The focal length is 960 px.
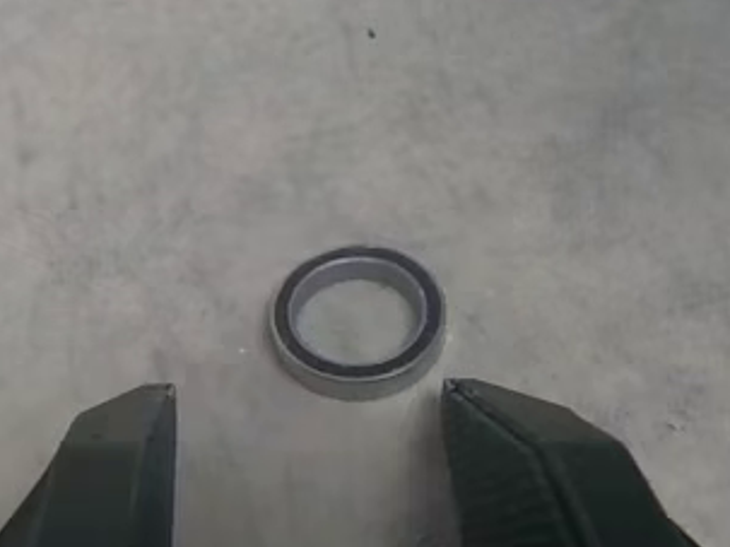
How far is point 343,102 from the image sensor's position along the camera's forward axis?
0.136 m

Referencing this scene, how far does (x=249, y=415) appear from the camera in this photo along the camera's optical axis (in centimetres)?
10.4

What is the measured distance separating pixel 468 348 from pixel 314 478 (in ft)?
0.077

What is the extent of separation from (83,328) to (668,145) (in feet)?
0.251

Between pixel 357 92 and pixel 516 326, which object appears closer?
pixel 516 326

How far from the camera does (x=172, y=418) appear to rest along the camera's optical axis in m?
0.099

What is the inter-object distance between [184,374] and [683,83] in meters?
0.077

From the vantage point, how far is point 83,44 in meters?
0.149

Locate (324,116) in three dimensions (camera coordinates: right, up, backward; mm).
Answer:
(-6, 22, -135)

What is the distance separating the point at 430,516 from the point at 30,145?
0.262 feet

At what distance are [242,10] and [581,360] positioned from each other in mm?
79

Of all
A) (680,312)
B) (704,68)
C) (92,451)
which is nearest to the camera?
(92,451)

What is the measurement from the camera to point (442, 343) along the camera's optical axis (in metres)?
0.109

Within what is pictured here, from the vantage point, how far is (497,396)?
0.336 feet

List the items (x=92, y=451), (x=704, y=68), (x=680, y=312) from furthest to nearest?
(x=704, y=68) → (x=680, y=312) → (x=92, y=451)

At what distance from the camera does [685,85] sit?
0.134 meters

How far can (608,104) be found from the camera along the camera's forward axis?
13.3 centimetres

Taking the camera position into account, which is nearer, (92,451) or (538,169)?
(92,451)

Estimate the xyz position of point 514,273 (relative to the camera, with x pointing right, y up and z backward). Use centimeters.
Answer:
(1.7, 0.0, -11.6)

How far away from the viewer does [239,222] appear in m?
0.123

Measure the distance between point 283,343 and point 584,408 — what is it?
0.107 feet

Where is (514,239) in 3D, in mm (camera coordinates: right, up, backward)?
(17, 4, -119)
